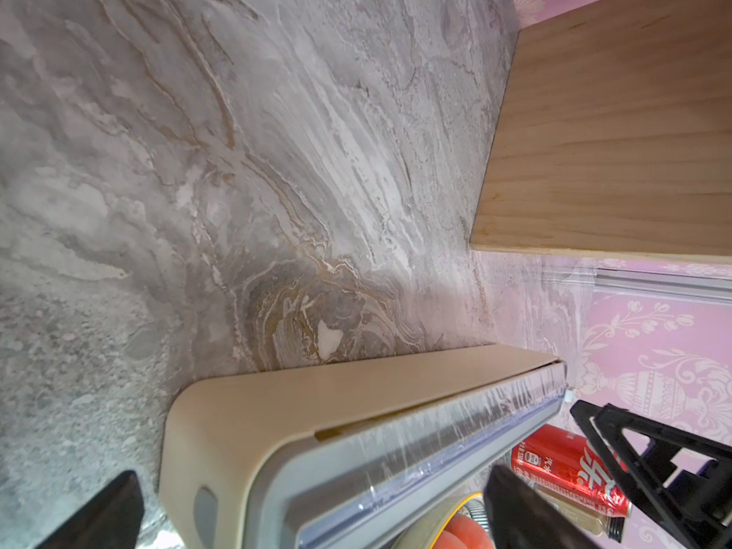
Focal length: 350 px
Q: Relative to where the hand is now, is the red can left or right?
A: right
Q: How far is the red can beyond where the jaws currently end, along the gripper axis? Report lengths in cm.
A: 20.6 cm
